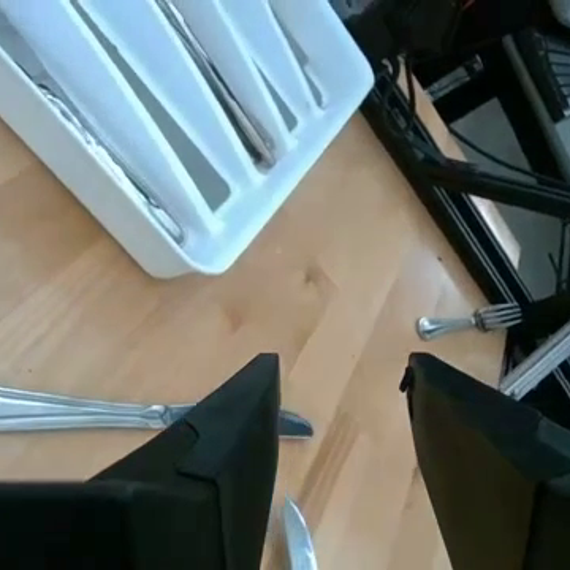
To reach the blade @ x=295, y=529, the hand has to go left.
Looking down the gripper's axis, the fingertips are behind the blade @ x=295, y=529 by 0.13 metres.
